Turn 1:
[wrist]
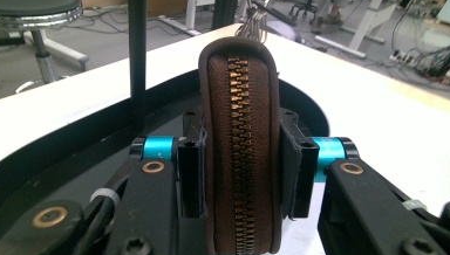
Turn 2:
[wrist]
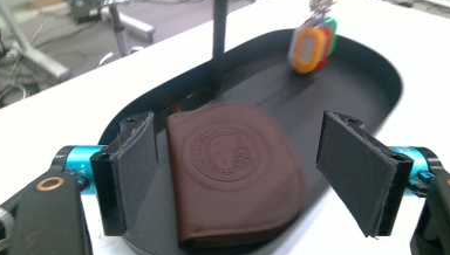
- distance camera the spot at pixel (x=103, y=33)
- about 164.3 cm
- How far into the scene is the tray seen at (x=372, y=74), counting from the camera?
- about 27.0 cm
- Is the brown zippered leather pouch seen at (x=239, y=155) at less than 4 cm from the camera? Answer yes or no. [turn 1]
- no
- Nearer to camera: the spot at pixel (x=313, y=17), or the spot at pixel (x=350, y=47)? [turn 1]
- the spot at pixel (x=350, y=47)
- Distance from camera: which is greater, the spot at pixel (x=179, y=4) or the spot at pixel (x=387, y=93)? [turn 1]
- the spot at pixel (x=179, y=4)
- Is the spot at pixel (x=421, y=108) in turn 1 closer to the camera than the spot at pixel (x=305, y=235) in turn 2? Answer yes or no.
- no
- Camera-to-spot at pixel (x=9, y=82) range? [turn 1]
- about 125.9 cm
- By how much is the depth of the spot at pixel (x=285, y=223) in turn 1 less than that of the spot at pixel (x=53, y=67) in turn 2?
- 108.5 cm
